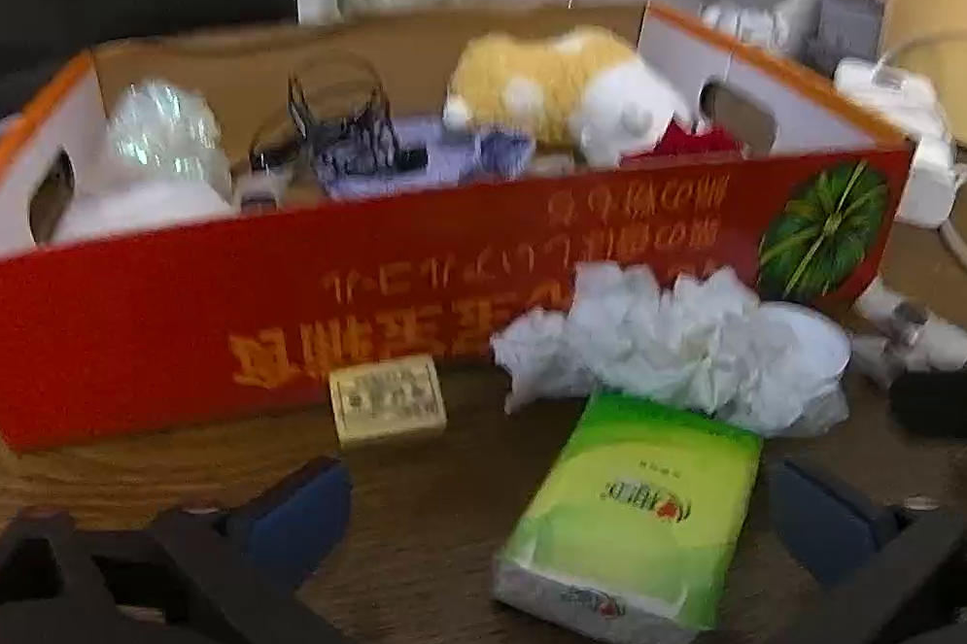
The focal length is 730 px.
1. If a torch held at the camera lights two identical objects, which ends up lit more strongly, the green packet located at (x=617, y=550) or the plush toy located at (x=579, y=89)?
the green packet
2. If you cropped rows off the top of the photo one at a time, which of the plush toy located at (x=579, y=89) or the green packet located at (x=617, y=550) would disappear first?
the plush toy
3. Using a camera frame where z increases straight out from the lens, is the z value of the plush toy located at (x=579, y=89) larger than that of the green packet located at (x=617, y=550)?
yes
